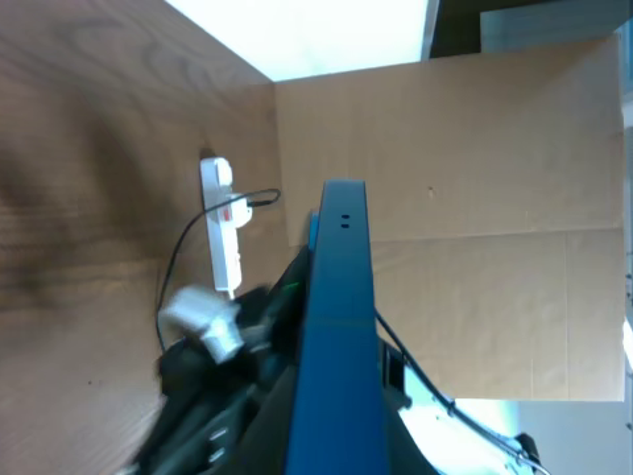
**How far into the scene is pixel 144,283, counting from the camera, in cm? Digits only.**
50.6

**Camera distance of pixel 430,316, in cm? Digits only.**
102.8

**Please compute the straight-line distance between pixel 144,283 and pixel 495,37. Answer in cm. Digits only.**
299.0

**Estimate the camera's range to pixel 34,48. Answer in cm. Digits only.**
37.5

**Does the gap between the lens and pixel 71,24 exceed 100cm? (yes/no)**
No.

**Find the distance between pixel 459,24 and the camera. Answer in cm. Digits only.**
265.5

